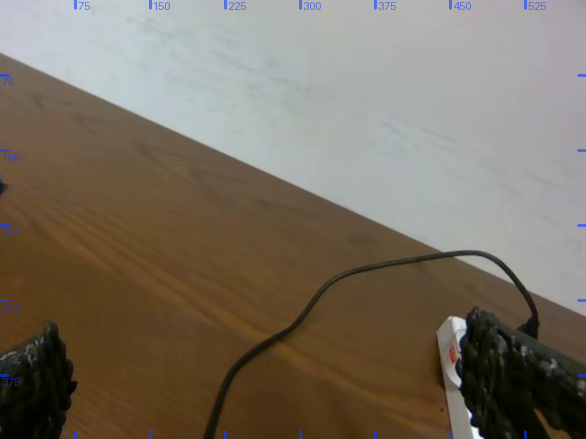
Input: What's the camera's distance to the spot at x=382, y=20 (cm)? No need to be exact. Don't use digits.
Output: fifty-two centimetres
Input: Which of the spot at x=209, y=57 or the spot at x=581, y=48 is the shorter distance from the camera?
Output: the spot at x=581, y=48
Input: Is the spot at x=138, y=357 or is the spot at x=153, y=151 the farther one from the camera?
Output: the spot at x=153, y=151
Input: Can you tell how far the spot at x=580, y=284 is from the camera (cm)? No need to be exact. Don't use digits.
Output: sixty centimetres
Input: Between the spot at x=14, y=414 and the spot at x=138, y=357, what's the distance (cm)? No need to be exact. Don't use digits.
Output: twenty-one centimetres
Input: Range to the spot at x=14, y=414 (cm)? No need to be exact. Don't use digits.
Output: seven centimetres
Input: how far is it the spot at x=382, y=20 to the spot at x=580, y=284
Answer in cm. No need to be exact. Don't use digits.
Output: forty-seven centimetres
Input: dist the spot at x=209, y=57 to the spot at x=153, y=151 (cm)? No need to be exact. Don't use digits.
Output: seventeen centimetres
